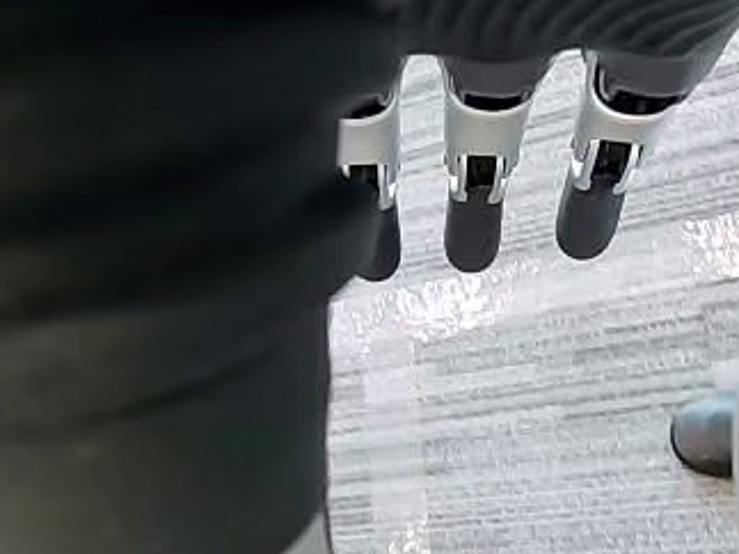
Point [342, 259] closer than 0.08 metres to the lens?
yes
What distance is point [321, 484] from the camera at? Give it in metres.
0.073 metres
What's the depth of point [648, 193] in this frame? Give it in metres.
0.578 metres
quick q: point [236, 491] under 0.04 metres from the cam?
no
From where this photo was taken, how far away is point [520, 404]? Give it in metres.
0.586 metres
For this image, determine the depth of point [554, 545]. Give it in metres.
0.548 metres
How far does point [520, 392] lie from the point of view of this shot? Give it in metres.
0.588 metres
